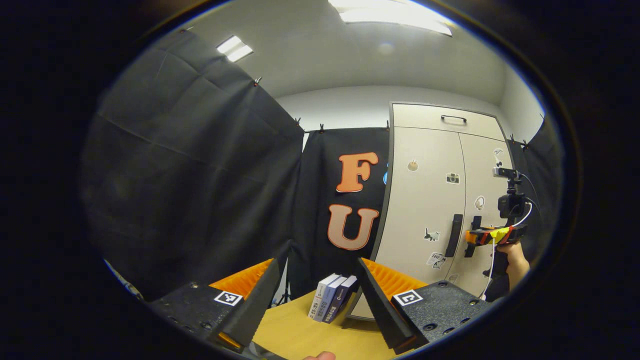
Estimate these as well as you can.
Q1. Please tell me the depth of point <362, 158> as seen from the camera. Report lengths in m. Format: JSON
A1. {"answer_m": 1.093}

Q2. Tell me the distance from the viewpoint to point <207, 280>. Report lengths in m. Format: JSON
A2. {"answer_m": 0.466}

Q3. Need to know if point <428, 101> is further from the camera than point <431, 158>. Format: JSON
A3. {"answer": true}

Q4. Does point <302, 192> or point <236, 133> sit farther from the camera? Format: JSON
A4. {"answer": "point <302, 192>"}

